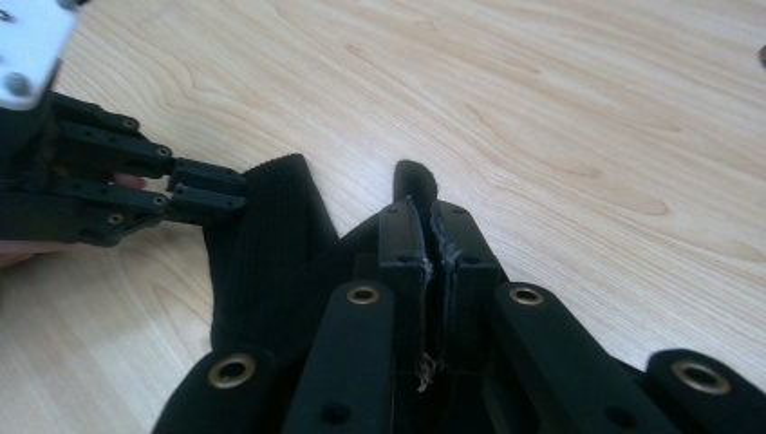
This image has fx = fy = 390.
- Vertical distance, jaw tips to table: 4.3 inches
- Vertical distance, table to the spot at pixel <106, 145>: 2.7 inches
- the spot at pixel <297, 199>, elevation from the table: 0.6 inches
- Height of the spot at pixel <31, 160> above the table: 3.7 inches
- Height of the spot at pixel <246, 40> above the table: 0.0 inches
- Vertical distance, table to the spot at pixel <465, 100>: 0.0 inches
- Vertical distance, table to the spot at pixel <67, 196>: 3.0 inches
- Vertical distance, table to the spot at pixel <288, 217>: 0.7 inches
